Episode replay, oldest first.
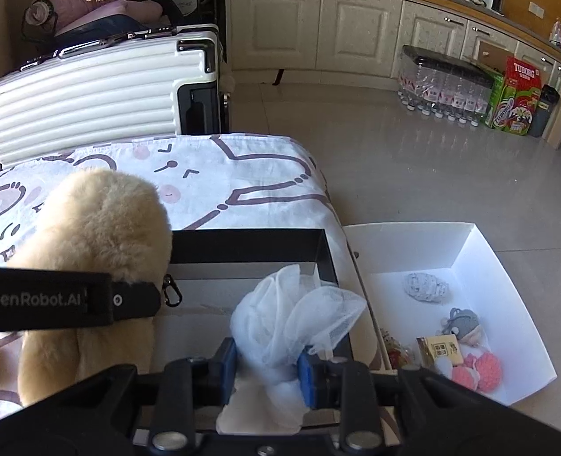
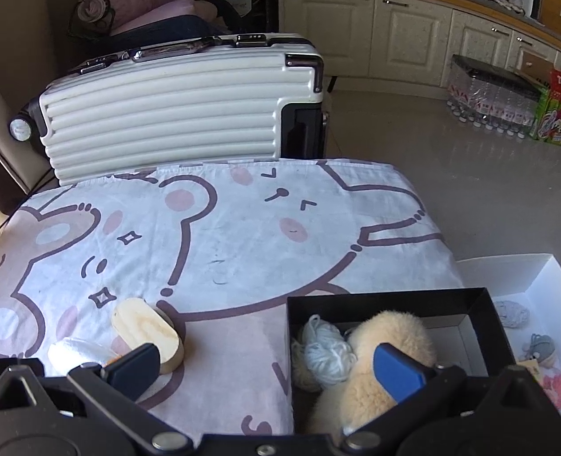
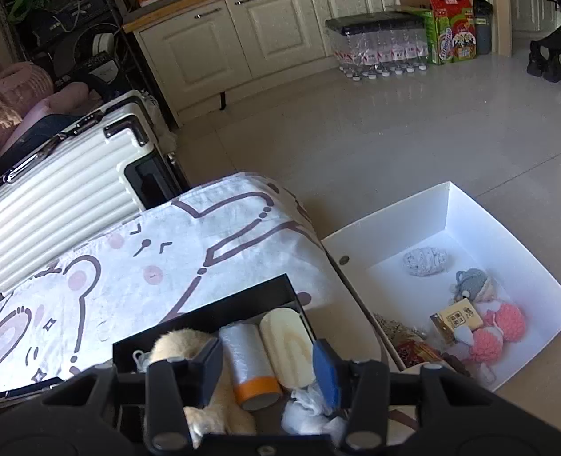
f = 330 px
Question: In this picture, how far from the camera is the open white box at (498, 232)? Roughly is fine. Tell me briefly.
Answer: The open white box at (498, 232) sits about 43cm away.

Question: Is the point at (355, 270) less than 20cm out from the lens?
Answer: Nope

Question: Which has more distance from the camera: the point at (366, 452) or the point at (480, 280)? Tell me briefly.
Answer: The point at (480, 280), it's more distant.

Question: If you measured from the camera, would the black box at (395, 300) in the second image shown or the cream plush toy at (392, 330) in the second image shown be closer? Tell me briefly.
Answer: Should be the cream plush toy.

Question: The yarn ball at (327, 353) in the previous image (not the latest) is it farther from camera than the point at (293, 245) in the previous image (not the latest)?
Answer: Nope

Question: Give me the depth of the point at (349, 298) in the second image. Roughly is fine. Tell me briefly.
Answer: The depth is 25cm.

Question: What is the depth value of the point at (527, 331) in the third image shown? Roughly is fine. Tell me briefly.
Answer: About 37cm from the camera.

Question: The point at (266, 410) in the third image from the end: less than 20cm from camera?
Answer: Yep

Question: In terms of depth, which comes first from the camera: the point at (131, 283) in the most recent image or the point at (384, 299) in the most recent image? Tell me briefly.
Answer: the point at (131, 283) in the most recent image

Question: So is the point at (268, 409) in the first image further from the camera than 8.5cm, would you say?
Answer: Yep

